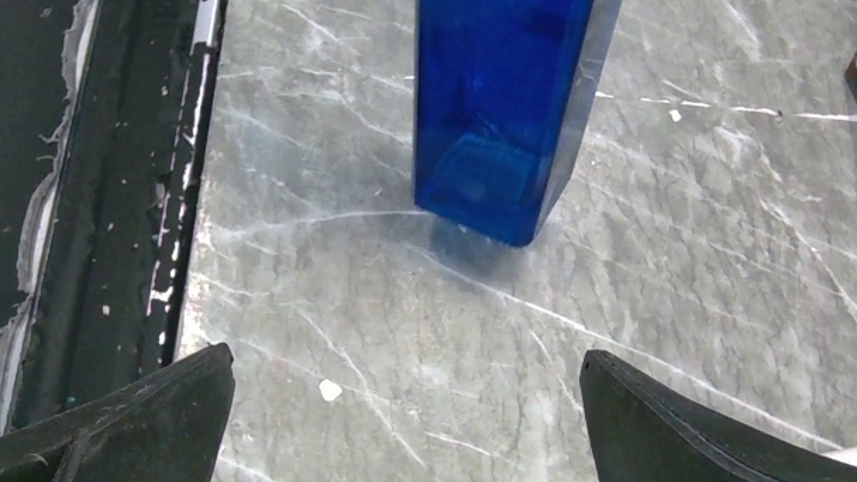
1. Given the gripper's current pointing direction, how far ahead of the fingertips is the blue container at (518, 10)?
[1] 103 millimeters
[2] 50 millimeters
1
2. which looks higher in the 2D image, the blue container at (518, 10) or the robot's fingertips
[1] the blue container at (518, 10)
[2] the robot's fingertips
1
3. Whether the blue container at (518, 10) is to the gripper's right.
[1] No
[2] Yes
2
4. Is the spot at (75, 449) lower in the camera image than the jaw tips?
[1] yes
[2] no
1
